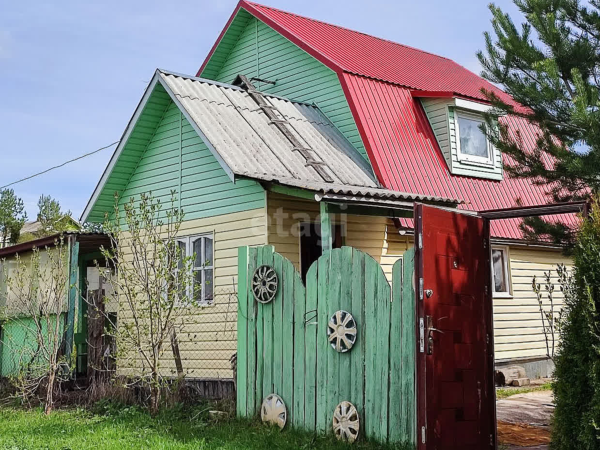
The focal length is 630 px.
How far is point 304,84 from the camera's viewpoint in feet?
48.5

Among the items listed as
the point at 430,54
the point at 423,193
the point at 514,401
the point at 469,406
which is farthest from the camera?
the point at 430,54

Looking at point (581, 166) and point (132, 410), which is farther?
point (132, 410)

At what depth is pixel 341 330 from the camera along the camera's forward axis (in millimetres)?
7004

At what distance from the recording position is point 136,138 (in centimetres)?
1309

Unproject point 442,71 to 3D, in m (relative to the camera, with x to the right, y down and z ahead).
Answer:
(4.07, -4.36, 18.08)

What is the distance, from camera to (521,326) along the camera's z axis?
1437 centimetres

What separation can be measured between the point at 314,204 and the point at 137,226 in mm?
3365

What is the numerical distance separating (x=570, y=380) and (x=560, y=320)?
39.3 inches

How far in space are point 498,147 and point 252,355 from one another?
4075mm

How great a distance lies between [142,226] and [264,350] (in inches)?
227

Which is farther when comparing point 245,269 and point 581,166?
point 245,269

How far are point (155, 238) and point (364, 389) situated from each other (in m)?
4.07

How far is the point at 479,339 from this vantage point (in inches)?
273

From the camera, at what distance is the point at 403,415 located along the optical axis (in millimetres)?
6324

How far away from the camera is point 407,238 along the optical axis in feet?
40.2

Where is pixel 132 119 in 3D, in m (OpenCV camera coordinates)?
(-3.31, -2.08, 12.57)

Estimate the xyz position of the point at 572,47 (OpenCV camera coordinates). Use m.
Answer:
(3.17, -2.06, 7.38)

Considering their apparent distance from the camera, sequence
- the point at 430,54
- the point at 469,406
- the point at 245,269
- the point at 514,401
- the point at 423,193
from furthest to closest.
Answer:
1. the point at 430,54
2. the point at 423,193
3. the point at 514,401
4. the point at 245,269
5. the point at 469,406

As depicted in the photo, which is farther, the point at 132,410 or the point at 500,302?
the point at 500,302

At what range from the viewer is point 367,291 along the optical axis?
6.84 m

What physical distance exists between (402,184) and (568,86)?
511cm

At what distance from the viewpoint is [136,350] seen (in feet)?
30.6
